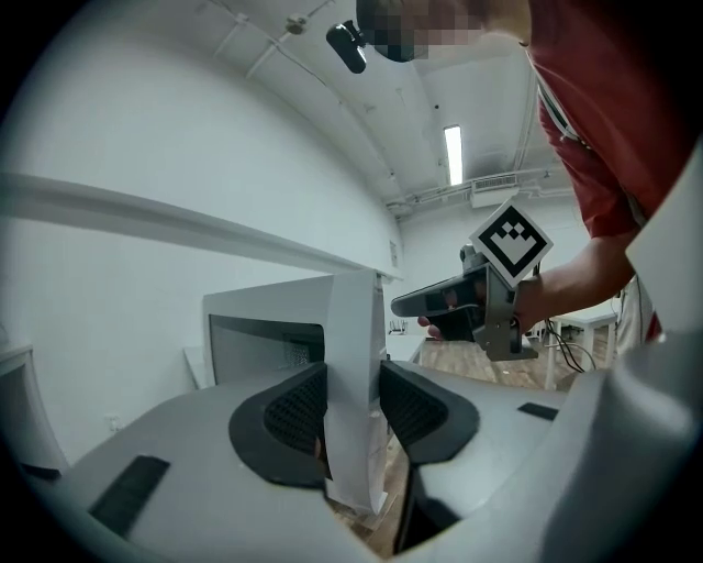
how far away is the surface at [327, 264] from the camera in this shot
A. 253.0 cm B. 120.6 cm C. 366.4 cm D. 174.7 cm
D

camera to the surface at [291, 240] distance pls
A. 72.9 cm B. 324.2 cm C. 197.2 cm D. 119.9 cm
D

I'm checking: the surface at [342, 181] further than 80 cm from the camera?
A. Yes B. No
A

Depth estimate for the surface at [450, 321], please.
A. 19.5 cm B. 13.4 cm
A

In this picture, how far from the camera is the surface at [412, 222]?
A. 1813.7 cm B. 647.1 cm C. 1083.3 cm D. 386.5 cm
D

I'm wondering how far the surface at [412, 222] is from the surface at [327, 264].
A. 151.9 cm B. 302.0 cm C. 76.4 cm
B

